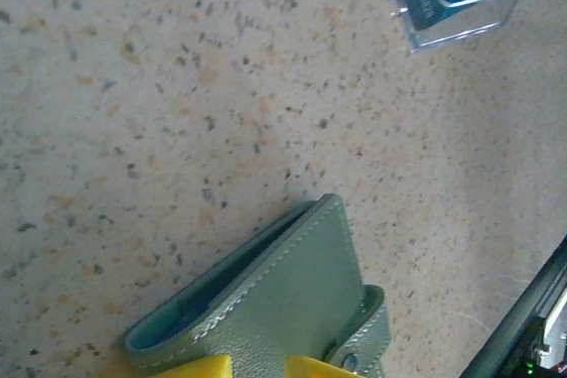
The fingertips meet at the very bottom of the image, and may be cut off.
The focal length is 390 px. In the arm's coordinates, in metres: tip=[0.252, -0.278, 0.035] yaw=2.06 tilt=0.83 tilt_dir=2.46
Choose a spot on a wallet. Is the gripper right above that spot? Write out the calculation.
Wallet: pixel (288, 296)
Where the gripper would land: (234, 363)
Offset right in the image ≈ 0.020 m
Offset up in the image ≈ 0.013 m
Image right, in the arm's axes = (cos(yaw), sin(yaw)) = (cos(2.06), sin(2.06)) = (-0.470, 0.883)
Image up, in the arm's axes = (-sin(yaw), cos(yaw)) = (-0.883, -0.470)
Move = offset right × image right + offset up × image up = 0.020 × (-0.470, 0.883) + 0.013 × (-0.883, -0.470) = (-0.021, 0.012) m
New position = tip + move = (0.252, -0.278) + (-0.021, 0.012) = (0.231, -0.266) m
Distance to move = √((-0.021)² + 0.012²) = 0.024 m
Lined up (within 0.02 m)? 0.024 ≥ 0.02, so no
